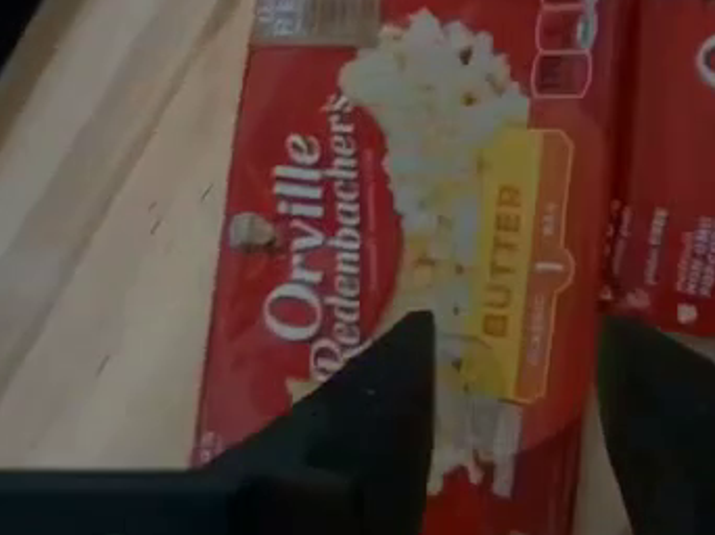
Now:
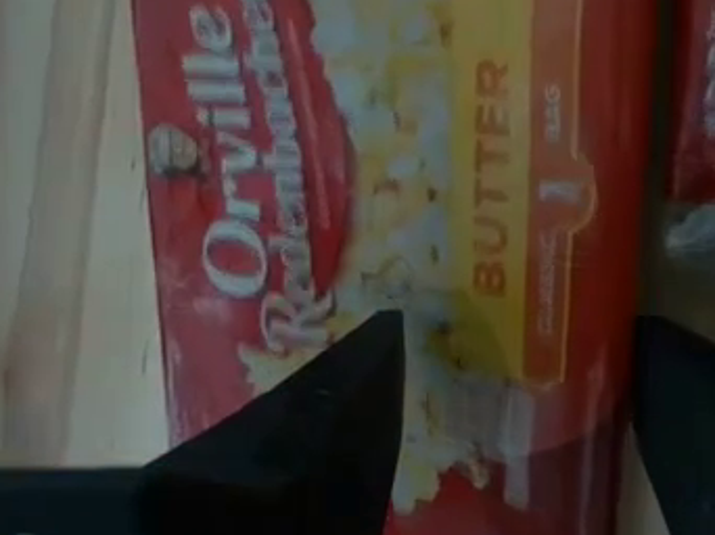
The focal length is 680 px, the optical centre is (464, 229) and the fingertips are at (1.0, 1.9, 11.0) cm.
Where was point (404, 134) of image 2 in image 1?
[443, 228]
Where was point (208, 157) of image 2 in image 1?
[281, 237]
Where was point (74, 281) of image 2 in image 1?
[45, 297]
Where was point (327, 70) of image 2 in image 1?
[391, 183]
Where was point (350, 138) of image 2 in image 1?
[401, 229]
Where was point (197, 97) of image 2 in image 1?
[281, 194]
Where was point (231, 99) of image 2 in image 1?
[309, 197]
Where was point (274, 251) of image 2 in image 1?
[329, 307]
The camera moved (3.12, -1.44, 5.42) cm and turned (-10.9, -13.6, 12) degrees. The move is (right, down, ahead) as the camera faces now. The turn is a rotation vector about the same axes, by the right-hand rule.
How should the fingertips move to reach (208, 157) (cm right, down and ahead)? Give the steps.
Same point in image 1: (281, 237)
Lens distortion: small
Without the rotation = (281, 237) rotated by (10.9, 13.6, -12) degrees = (437, 129)
Shift in x = 437 - 208 = 229 px
Pixels from centre = 437 - 464 = -27 px
Depth = (focal length * move right - pixels from centre * move ahead) / shift = (680 * 3.12 - (-27) * 5.42) / 229 = (2121.6 - (-146.34)) / 229 = 2267.94 / 229 = 9.9 cm
Right of the camera = (x - centre x) * depth / focal length = (208 - 464) * 9.9 / 680 = -3.7 cm
Down from the camera = (y - centre y) * depth / focal length = (157 - 229) * 9.9 / 680 = -1.0 cm
From the fingertips = (right, down, depth) - fingertips = (-3.7, -1.0, 9.9) - (1.0, 1.9, 11.0) = (-4.7, -2.9, -1.1) cm
Is that point where the fingertips would close? no
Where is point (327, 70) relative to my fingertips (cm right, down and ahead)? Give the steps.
Same point in image 1: (391, 183)
Lens distortion: small
Without the rotation = (391, 183) rotated by (10.9, 13.6, -12) degrees = (531, 50)
Shift in x = 531 - 327 = 204 px
Pixels from centre = 531 - 464 = 67 px
Depth = (focal length * move right - pixels from centre * move ahead) / shift = (680 * 3.12 - 67 * 5.42) / 204 = (2121.6 - 363.14) / 204 = 1758.46 / 204 = 8.6 cm
Right of the camera = (x - centre x) * depth / focal length = (327 - 464) * 8.6 / 680 = -1.7 cm
Down from the camera = (y - centre y) * depth / focal length = (70 - 229) * 8.6 / 680 = -2.0 cm
From the fingertips = (right, down, depth) - fingertips = (-1.7, -2.0, 8.6) - (1.0, 1.9, 11.0) = (-2.7, -3.9, -2.4) cm
Is that point where the fingertips would close? no
